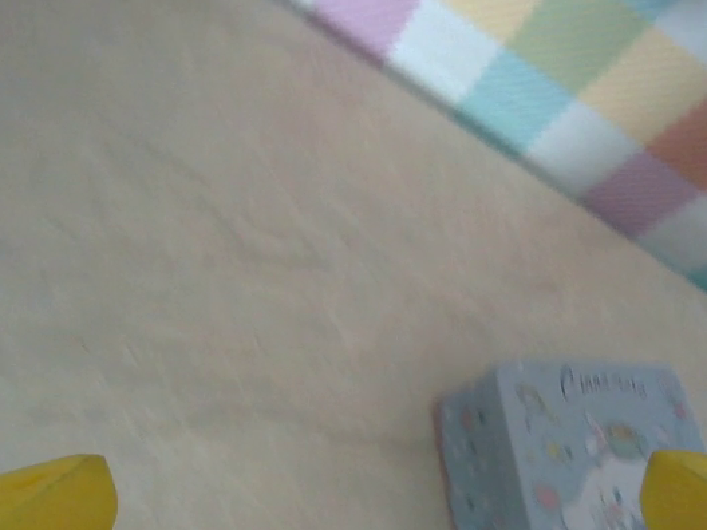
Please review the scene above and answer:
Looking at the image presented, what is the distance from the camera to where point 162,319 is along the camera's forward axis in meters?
0.314

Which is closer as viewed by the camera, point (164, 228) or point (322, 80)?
point (164, 228)

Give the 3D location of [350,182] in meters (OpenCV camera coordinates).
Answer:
(-0.002, -0.067, 0.432)

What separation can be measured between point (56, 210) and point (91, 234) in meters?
0.024

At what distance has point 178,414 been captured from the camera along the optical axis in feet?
0.956

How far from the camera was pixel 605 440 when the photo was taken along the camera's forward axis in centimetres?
31.3

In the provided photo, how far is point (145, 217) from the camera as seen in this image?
34.0 cm

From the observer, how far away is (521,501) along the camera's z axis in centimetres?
27.1

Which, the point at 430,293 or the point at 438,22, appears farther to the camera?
the point at 438,22

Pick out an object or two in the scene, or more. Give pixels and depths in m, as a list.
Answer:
- plaid wall [595,80]: 0.486 m

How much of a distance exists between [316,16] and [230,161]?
0.217 metres

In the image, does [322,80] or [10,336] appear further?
[322,80]

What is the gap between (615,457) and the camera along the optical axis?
310 millimetres

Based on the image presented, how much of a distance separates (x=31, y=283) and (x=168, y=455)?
12.1cm

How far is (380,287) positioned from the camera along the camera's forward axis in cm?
39.4

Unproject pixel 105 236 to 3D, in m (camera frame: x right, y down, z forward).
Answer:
(-0.150, -0.017, 0.323)

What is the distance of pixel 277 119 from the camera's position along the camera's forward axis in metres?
0.431

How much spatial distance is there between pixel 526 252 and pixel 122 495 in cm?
38.0
